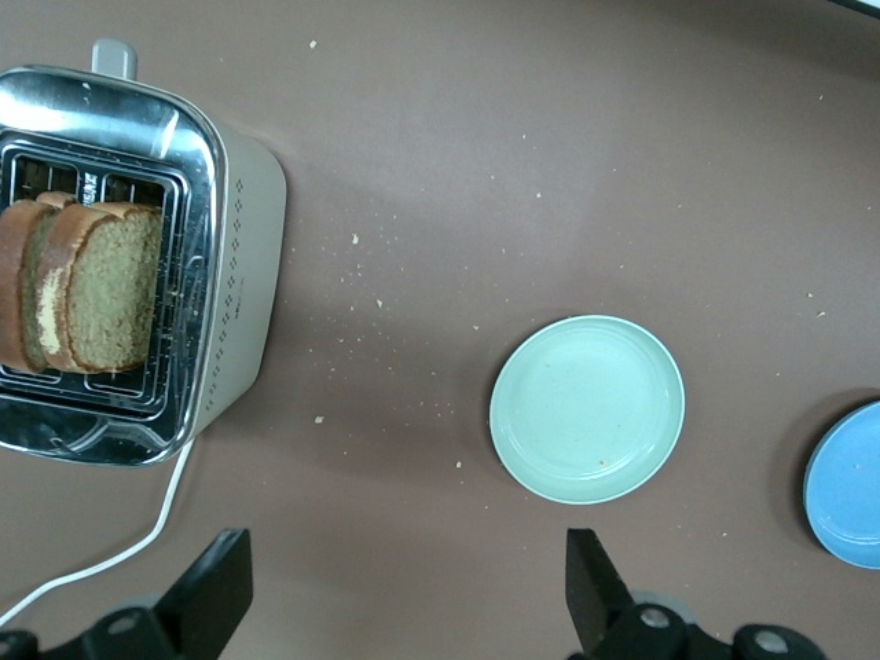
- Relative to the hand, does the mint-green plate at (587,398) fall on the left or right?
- right
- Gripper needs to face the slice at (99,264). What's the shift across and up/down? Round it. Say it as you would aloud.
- left: nineteen centimetres; up: nine centimetres
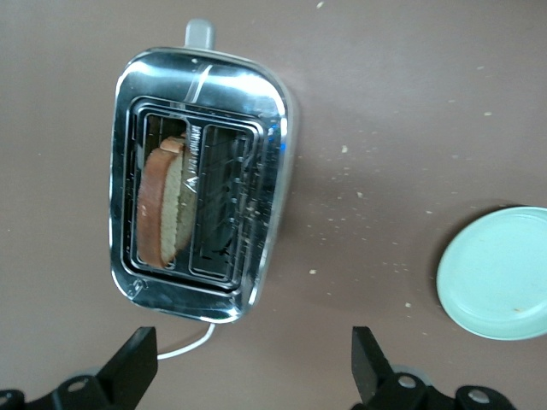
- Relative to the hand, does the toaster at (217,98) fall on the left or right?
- left
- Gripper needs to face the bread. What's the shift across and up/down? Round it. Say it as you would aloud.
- left: eight centimetres; up: six centimetres
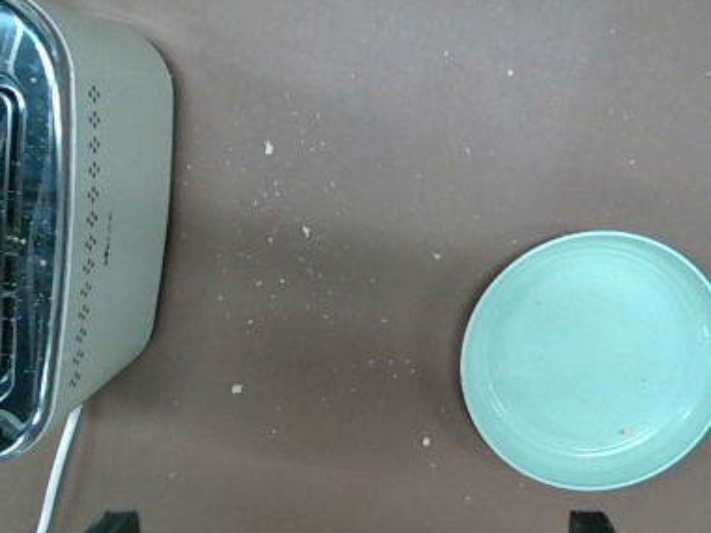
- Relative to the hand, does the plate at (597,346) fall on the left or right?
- right
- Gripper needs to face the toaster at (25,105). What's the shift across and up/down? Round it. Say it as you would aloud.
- left: seventeen centimetres; up: twelve centimetres
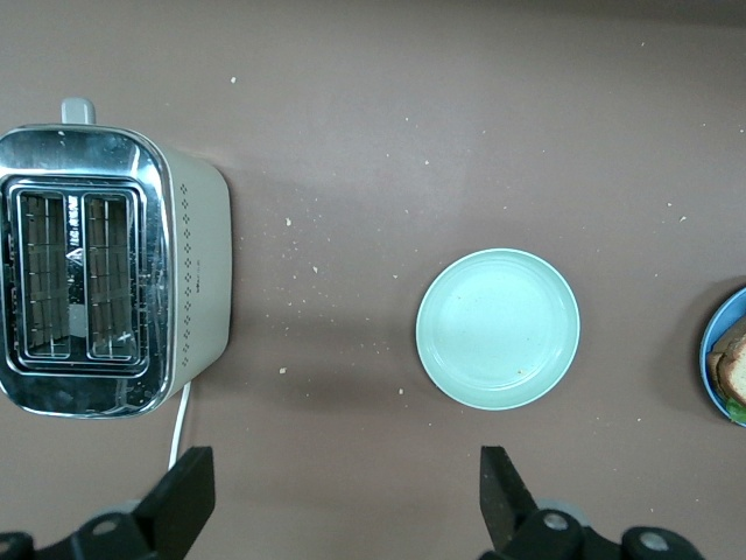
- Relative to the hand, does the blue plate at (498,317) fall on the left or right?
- right
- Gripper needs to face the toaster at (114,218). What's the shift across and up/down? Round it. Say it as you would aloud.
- left: twenty-two centimetres; up: ten centimetres
